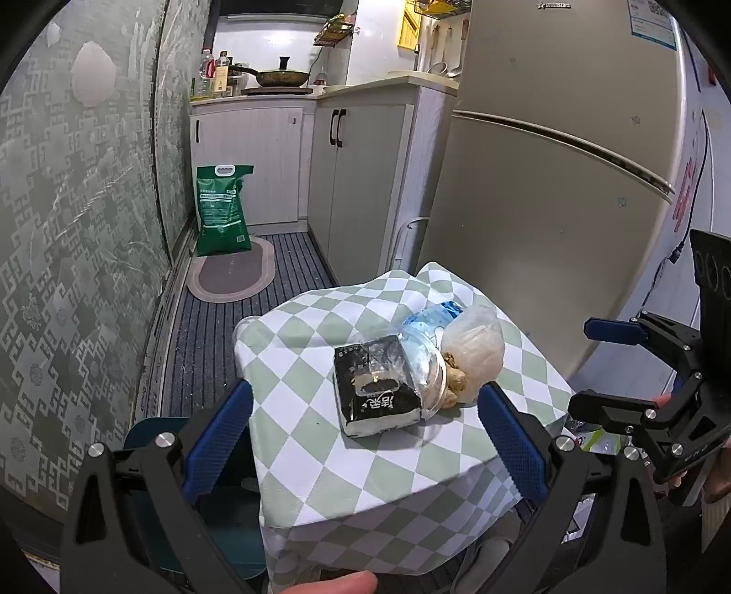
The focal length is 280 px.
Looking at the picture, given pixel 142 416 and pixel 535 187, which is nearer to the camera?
pixel 535 187

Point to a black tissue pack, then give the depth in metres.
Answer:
[377, 389], 0.177 metres

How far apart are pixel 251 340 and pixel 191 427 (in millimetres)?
167

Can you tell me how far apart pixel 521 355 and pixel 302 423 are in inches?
8.69

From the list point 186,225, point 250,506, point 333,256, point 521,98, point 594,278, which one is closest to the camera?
point 594,278

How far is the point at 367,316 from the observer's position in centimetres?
27.5

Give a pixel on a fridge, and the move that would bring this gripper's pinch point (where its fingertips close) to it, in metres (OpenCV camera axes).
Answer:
[548, 183], offset (0.240, -0.188, 0.149)

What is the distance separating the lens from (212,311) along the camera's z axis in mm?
891

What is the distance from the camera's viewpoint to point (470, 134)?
39.3cm

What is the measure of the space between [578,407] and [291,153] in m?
1.40

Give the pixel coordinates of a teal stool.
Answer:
(151, 434)

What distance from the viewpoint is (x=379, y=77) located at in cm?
105.4

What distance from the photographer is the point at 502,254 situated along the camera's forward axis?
15.42 inches

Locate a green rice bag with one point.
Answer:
(223,210)

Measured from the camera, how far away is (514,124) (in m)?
0.30

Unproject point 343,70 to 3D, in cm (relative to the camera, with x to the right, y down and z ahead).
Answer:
(-9.7, -115.2, 103.8)

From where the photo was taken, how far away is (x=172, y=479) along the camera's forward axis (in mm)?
48

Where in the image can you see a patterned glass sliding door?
[82,229]

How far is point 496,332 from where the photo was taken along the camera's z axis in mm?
216

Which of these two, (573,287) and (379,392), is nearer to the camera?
(379,392)

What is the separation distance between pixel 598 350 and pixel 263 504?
382 mm

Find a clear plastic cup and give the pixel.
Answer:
[427, 366]

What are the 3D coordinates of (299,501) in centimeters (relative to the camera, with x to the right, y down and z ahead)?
(-3.8, 11.9, 13.4)
